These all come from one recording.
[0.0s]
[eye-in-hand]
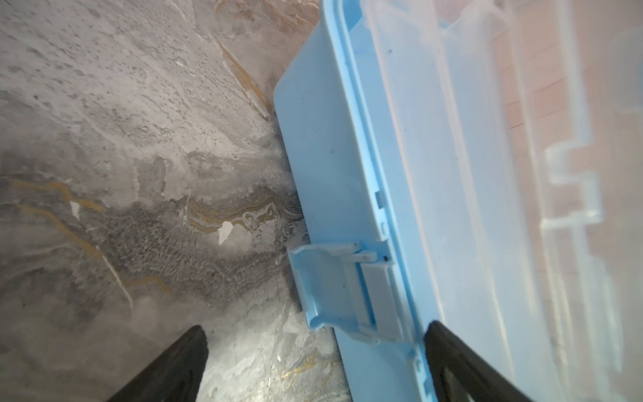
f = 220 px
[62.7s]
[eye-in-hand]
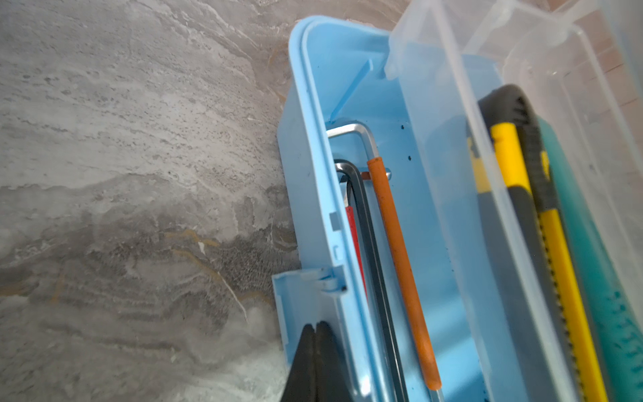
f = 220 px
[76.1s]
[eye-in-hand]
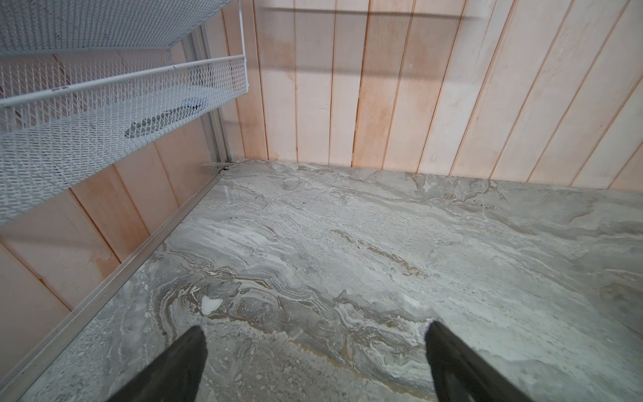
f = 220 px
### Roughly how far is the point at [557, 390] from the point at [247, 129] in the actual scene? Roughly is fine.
54 centimeters

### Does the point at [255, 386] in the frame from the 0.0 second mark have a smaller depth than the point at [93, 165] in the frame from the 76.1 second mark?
Yes

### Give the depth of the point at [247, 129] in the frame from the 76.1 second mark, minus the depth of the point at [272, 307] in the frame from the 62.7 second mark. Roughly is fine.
34 centimeters

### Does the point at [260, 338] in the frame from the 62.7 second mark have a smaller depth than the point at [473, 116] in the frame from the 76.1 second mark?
Yes

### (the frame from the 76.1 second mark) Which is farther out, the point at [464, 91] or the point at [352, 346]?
The point at [464, 91]

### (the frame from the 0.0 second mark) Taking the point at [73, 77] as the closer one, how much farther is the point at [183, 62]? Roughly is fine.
3 centimeters

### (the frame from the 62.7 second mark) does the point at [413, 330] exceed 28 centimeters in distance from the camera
No

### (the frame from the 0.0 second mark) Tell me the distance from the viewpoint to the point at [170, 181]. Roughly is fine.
12 centimeters

